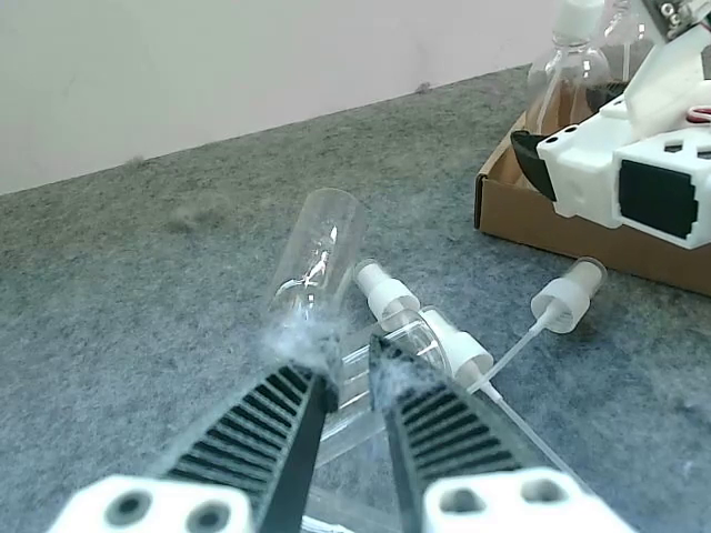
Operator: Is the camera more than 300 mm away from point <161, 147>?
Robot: yes
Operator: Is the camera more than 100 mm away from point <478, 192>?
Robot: yes
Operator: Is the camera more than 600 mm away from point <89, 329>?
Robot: no
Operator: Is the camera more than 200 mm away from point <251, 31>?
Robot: yes
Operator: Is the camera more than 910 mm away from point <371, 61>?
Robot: no
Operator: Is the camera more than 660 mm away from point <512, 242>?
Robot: no
